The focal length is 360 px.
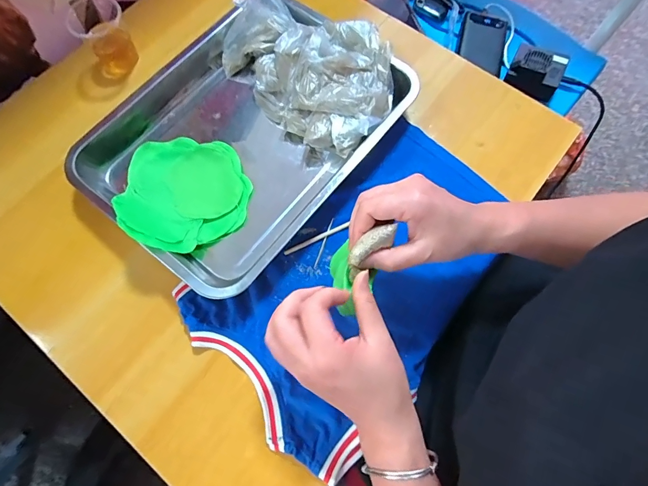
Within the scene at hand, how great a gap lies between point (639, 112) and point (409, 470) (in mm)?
1630

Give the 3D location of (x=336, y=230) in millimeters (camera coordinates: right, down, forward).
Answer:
(14, -14, 409)

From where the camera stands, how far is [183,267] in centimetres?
36.0

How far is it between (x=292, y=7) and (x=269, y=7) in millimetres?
31

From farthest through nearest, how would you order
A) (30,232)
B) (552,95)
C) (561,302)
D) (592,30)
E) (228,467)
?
(592,30) > (552,95) > (30,232) > (228,467) > (561,302)

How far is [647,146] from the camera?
123.2 centimetres

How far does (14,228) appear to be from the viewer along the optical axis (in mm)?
455

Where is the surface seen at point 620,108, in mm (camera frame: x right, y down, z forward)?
(1052, -477, 1282)

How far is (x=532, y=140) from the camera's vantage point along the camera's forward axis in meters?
0.49

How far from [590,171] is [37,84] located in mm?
1395

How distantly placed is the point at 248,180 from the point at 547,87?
0.51 m

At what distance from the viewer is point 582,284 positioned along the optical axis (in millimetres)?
259

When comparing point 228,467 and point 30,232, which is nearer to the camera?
point 228,467

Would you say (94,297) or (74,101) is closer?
(94,297)

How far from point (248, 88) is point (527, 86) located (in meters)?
0.45

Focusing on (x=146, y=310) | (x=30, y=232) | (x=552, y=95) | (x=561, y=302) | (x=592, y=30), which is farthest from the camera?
(x=592, y=30)

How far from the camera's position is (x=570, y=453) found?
179mm

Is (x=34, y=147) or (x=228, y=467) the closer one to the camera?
(x=228, y=467)

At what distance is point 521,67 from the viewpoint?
0.57 meters

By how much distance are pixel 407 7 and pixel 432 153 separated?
387 millimetres

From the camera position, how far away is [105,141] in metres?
0.44

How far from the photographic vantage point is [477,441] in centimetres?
22.7

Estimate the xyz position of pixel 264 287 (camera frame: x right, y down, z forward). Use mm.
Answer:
(-64, 48, 390)
